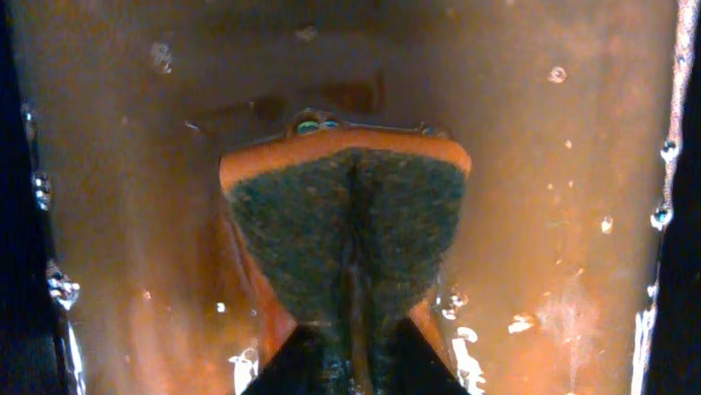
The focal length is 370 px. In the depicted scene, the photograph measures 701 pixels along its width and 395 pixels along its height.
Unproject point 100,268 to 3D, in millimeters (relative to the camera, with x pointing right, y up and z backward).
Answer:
(-65, -18, -95)

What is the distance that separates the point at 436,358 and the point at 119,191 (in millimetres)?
85

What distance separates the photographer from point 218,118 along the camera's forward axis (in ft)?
0.304

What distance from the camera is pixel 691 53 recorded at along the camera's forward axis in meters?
0.100

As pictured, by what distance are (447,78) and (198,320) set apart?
94 millimetres

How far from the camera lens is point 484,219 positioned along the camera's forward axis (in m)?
0.105

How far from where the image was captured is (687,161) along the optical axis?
10.3 centimetres

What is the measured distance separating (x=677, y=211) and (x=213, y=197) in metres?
0.133

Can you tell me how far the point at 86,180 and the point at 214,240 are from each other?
0.034m

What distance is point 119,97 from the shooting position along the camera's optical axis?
0.089 metres

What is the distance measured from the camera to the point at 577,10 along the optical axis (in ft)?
0.319

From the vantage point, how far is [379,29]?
0.306 feet

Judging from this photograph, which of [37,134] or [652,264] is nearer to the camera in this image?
[37,134]

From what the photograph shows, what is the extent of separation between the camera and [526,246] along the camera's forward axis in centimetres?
10.8

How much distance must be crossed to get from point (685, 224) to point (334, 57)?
112 mm

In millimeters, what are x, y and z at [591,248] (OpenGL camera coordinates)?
(74, -16, -110)

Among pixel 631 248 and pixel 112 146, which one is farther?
pixel 631 248

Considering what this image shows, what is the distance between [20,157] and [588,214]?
0.494 ft

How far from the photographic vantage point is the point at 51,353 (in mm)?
94

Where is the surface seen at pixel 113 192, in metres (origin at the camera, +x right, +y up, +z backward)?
(-0.060, 0.001, -0.093)
